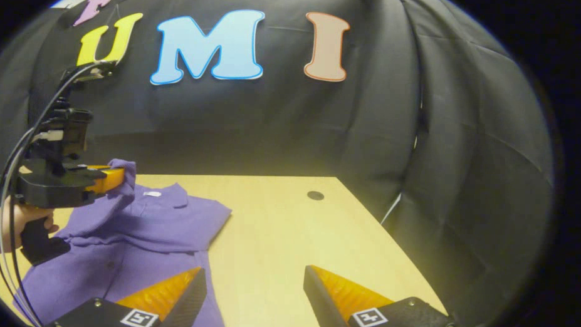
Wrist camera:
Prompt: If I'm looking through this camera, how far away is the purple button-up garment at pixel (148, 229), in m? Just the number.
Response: 0.297

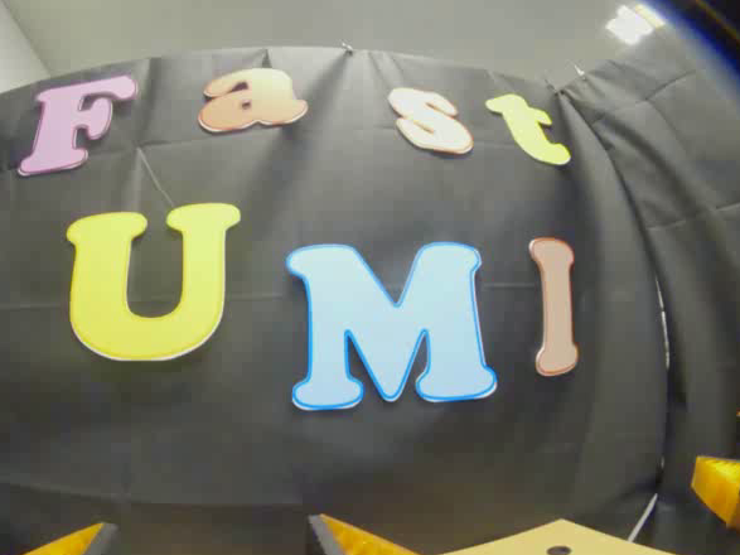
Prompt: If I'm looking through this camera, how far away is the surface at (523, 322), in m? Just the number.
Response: 0.591

